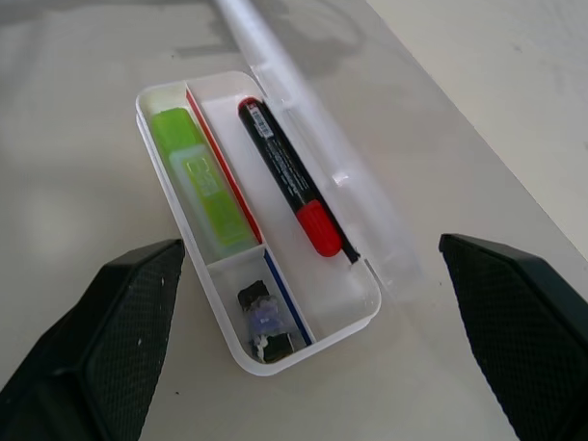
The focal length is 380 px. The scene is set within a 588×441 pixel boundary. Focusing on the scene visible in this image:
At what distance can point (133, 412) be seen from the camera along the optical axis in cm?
6.8

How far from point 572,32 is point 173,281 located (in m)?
0.522

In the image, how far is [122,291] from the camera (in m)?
0.067

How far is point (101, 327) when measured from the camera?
60 millimetres

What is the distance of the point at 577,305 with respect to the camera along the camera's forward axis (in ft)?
0.211

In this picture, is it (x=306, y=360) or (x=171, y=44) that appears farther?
(x=171, y=44)

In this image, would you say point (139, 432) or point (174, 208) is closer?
point (139, 432)

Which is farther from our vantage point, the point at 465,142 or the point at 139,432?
the point at 465,142

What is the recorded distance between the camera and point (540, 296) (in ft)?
0.217

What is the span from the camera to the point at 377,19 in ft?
1.245

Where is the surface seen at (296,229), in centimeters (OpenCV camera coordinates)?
(0.1, 0.6, 24.4)

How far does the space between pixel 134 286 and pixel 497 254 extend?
0.073 m

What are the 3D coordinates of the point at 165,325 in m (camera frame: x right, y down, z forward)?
(-0.029, 0.024, 0.086)

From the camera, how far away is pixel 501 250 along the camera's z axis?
0.082 meters

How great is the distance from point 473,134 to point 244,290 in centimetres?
23.4

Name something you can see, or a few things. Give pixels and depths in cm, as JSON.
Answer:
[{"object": "marker", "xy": [287, 176], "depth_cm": 24.7}]

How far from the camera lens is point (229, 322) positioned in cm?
20.5

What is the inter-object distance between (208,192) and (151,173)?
5.0 centimetres
